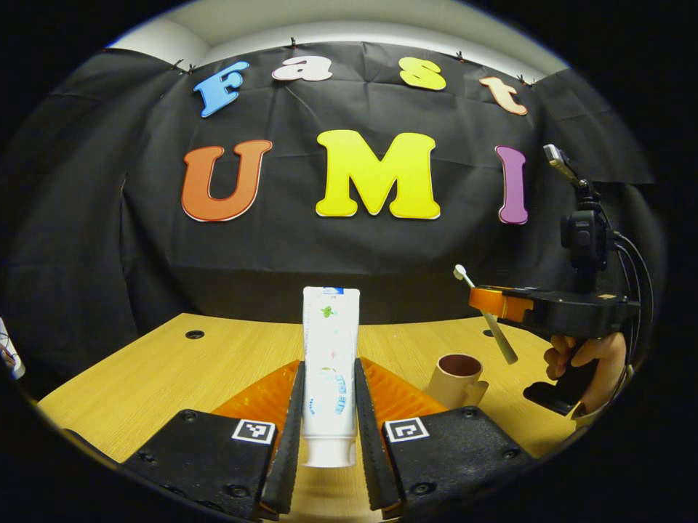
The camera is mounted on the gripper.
**How far off is the tabletop near (x=174, y=371) from whoever took this picture? Round it.**
Around 0.29 meters.

**How far does the spot at (x=367, y=133) lie from the point of view of this shot? Round it.**
Around 0.59 meters.

**How far is the spot at (x=443, y=398) away from the tabletop near (x=174, y=371)? Round it.**
Around 0.46 meters.

**Of the toothpaste tube near (x=330, y=364) and the spot at (x=467, y=373), which is a longer way from the camera?**
The spot at (x=467, y=373).

**Need depth of the spot at (x=443, y=398) from the camera. Round it.**
Around 0.25 meters.

**What's the distance to the spot at (x=371, y=204) from the camera position? Round it.**
Around 0.61 meters.

